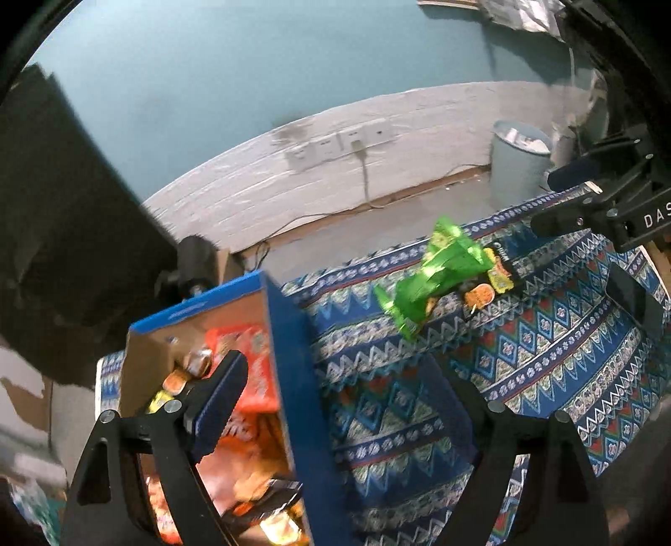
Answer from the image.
### please estimate depth for the blue box at x=289, y=337
Measure in m. Roughly is fine. Reply in plain English.
It's 0.24 meters away.

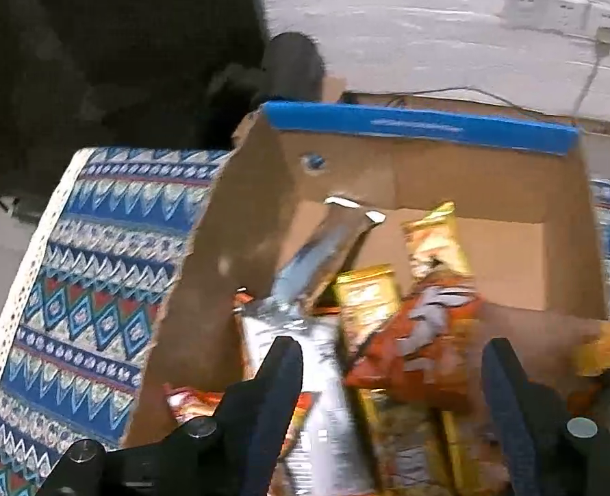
### please estimate depth for pixel x=362, y=115
Measure in m. Roughly is fine. Reply in plain English.
It's 0.27 meters away.

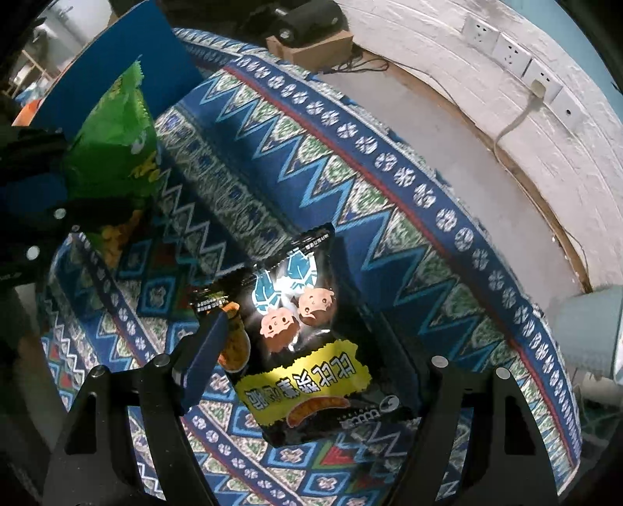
### please estimate depth for pixel x=246, y=394
Measure in m. Roughly is fine. Reply in plain English.
It's 0.10 meters away.

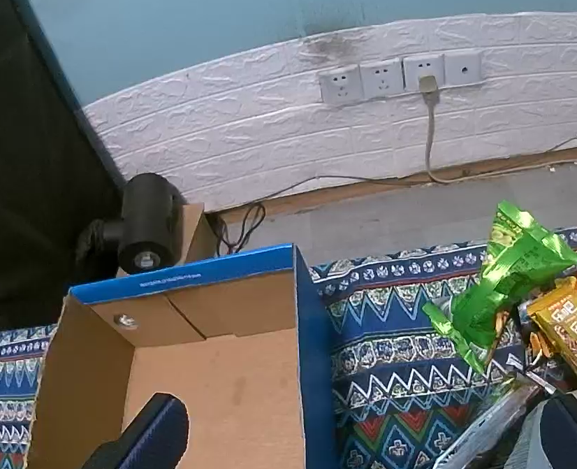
### please estimate depth for the patterned tablecloth at x=400, y=375
Measure in m. Roughly is fine. Reply in plain English.
It's 0.33 meters away.

